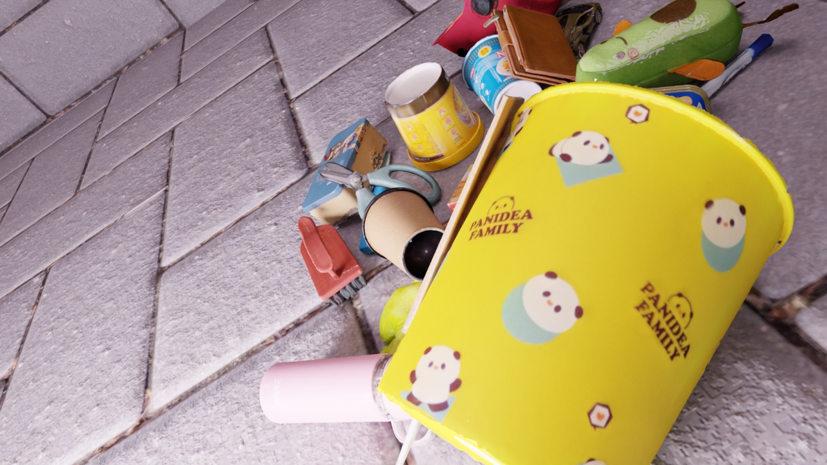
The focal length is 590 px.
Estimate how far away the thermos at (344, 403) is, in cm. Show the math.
Edge pixels: (258, 395), (412, 418)
True size across the view: about 15.7 cm
Apparent size = sqrt((412 - 258)^2 + (418 - 395)^2) = 156 px
Distance = focal length * true size / apparent size = 590 * 15.7 / 156 = 59.4 cm
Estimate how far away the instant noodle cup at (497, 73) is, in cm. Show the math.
Edge pixels: (479, 40), (528, 99)
True size across the view: about 10.7 cm
Apparent size = sqrt((528 - 479)^2 + (99 - 40)^2) = 77 px
Distance = focal length * true size / apparent size = 590 * 10.7 / 77 = 82.0 cm
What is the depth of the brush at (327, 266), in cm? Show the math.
Edge pixels: (305, 216), (342, 303)
True size across the view: about 12.6 cm
Apparent size = sqrt((342 - 305)^2 + (303 - 216)^2) = 95 px
Distance = focal length * true size / apparent size = 590 * 12.6 / 95 = 78.3 cm
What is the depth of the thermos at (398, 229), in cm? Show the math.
Edge pixels: (368, 205), (436, 250)
True size across the view: about 9.4 cm
Apparent size = sqrt((436 - 368)^2 + (250 - 205)^2) = 82 px
Distance = focal length * true size / apparent size = 590 * 9.4 / 82 = 67.6 cm
